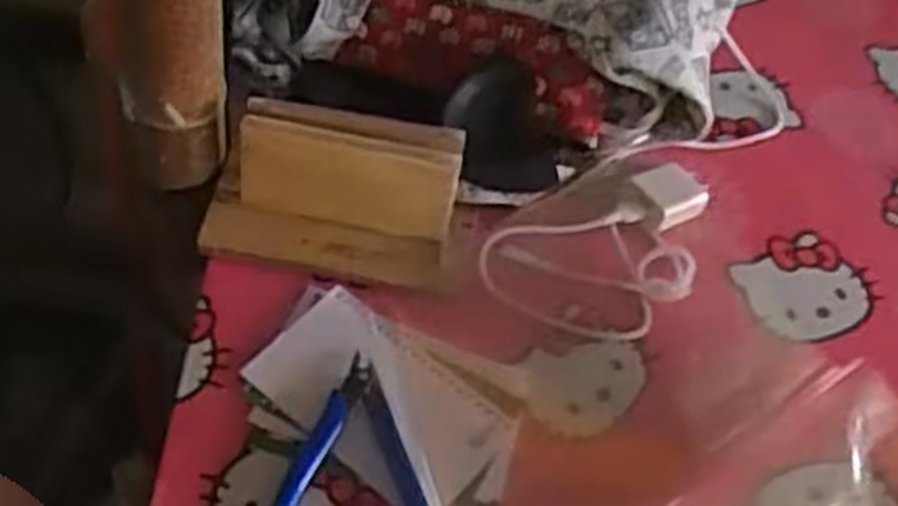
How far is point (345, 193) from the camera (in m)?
0.589
